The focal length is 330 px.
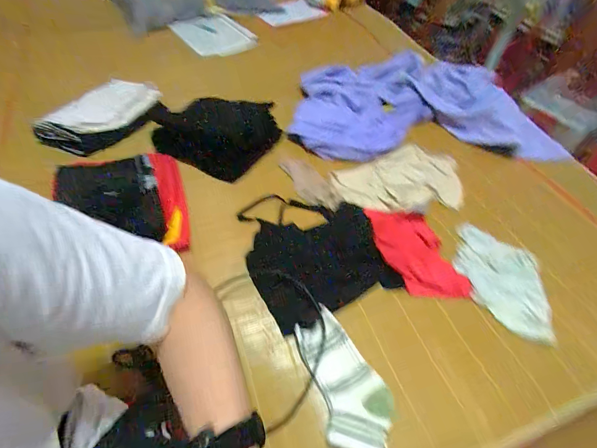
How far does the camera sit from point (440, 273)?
0.589 m

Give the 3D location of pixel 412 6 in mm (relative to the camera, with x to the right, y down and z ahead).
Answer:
(538, -1030, 1567)

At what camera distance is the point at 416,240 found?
631mm

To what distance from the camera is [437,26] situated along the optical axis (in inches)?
64.76

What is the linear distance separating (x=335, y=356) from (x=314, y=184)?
1.177 feet

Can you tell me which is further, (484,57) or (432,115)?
(484,57)

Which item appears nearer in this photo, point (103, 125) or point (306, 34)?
point (103, 125)

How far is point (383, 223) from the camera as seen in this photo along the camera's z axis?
644 millimetres

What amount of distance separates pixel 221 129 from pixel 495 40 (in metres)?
1.554

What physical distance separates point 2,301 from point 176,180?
21.34 inches

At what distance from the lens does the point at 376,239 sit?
2.024 ft

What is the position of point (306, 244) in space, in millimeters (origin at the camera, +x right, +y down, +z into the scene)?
(16, 38, 625)

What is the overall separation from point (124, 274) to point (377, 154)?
2.263 feet

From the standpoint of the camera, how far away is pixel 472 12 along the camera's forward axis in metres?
1.546

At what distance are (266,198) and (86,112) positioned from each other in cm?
46.7

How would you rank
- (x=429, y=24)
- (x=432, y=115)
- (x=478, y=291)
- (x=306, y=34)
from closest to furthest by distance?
(x=478, y=291) < (x=432, y=115) < (x=306, y=34) < (x=429, y=24)

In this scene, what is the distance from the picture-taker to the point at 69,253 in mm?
216

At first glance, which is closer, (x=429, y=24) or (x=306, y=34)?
(x=306, y=34)

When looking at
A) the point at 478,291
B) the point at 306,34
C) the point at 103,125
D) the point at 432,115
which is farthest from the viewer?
the point at 306,34

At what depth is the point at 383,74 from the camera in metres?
0.970

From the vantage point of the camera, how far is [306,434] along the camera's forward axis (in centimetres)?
43.7

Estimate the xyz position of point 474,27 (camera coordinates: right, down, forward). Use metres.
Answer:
(0.846, -0.949, 1.603)

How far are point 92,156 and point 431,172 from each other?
0.781m
